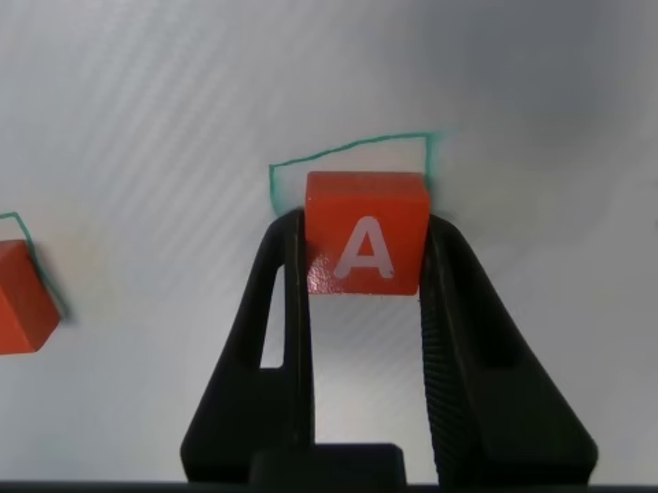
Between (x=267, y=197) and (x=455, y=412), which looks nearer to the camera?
(x=455, y=412)

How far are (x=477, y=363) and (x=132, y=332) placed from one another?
10.8 cm

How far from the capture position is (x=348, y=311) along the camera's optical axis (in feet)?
0.459

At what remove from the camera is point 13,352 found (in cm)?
12.3

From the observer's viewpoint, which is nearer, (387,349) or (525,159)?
(525,159)

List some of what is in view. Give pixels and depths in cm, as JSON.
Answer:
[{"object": "green square", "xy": [350, 148], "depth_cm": 11.4}, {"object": "block", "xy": [365, 233], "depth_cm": 11.0}]

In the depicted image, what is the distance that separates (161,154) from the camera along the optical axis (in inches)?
4.42

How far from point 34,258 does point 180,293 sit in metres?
0.042

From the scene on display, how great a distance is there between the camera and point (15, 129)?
0.107 meters

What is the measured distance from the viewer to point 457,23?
0.101m

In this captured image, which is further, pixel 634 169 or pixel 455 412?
pixel 634 169

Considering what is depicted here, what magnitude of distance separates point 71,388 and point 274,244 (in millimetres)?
98

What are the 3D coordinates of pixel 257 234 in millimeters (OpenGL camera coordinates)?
(-20, 3, -125)

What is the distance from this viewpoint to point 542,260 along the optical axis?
5.29 inches

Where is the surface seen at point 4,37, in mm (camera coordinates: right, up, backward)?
(-73, 47, -97)

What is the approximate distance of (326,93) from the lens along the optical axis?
0.107 meters

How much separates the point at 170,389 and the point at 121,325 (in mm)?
31

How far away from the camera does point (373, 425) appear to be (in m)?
0.166
